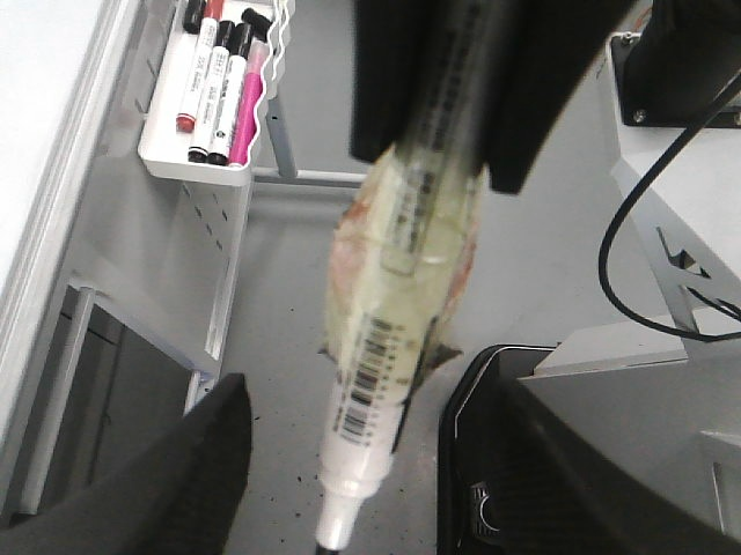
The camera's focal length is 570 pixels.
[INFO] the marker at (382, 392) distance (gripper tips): 0.022 metres
